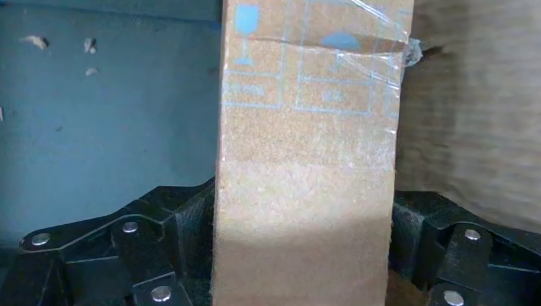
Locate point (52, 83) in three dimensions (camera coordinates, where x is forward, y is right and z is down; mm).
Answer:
(285, -144, -46)

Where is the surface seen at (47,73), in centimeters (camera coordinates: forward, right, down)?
(28.4, -14.6, -5.2)

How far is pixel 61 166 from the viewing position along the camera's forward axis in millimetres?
292

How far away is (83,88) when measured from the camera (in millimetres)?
288

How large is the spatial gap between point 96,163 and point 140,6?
108mm

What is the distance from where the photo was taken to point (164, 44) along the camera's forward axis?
11.39 inches

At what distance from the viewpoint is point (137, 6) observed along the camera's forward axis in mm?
279

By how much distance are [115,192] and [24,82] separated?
93 millimetres

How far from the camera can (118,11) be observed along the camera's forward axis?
27.8 centimetres

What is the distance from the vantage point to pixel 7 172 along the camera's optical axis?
0.288 m

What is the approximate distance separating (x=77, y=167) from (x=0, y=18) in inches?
4.20

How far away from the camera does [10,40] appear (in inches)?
11.01

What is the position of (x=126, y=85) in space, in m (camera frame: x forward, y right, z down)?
(0.290, -0.096, -0.045)

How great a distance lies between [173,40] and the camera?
290 millimetres

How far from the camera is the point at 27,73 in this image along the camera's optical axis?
28.3cm
